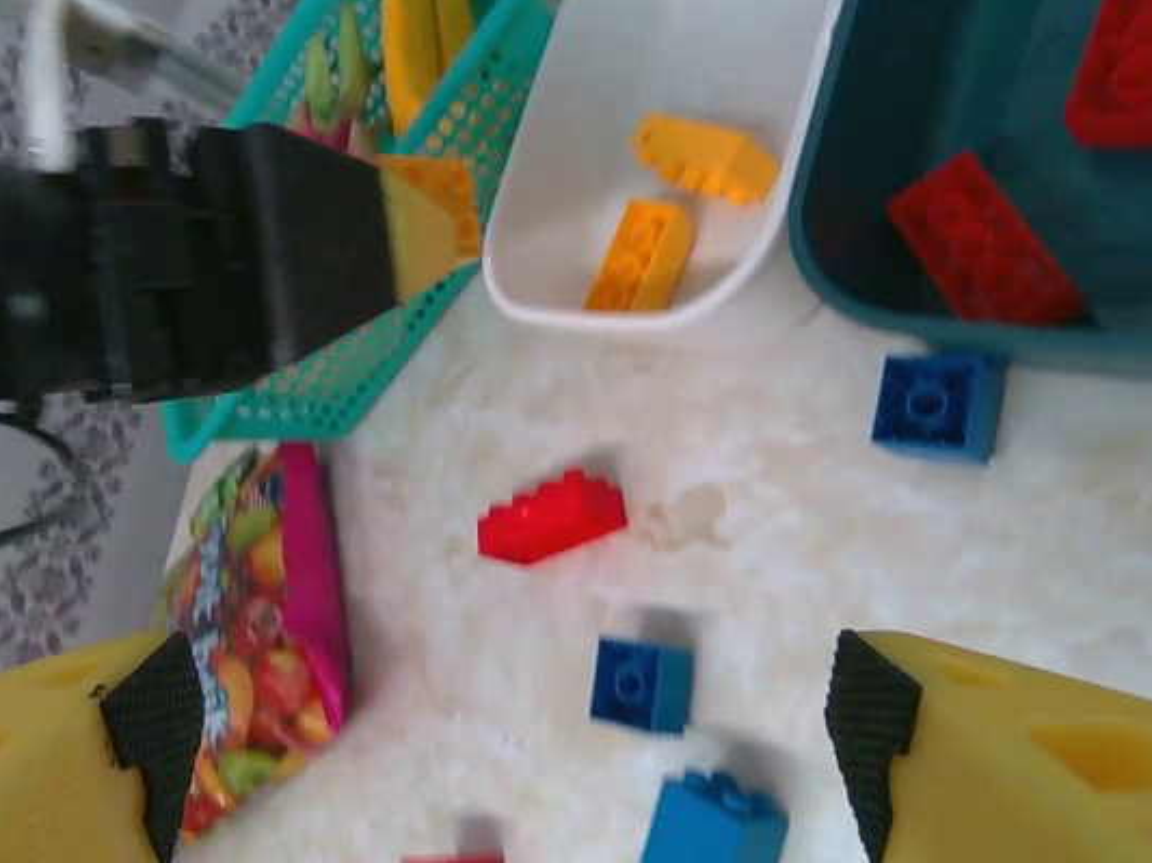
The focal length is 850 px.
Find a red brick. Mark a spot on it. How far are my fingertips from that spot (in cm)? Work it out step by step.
Where the fingertips would meet: at (518, 674), depth ≈ 9.3 cm
Red brick: at (552, 518), depth ≈ 36.7 cm
Forward = object depth - fingertip depth = 36.7 - 9.3 = 27.4 cm
Right of the fingertips ≈ 1.6 cm
Down from the fingertips ≈ 3.6 cm
Distance = √(forward² + right² + down²) = √(27.4² + 1.6² + 3.6²) = 27.7 cm
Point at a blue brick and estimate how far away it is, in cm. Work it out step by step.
Location: (643, 682)
Edges: (593, 679), (691, 693)
Size in pixels = √((691 - 593)² + (693 - 679)²) = 99 px
Physical size ≈ 3.8 cm
Distance from the camera = focal length · physical size / size in pixels = 850 · 3.8 / 99 = 32.6 cm
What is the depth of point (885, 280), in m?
0.299
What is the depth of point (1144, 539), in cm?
24.0
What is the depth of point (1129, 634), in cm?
23.6
